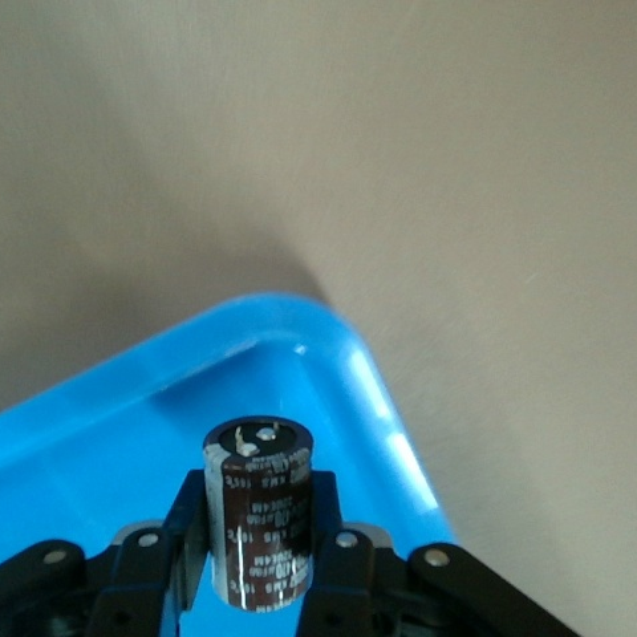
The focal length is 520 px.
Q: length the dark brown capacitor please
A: 0.051 m
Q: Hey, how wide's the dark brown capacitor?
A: 0.027 m
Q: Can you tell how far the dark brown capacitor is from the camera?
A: 0.130 m
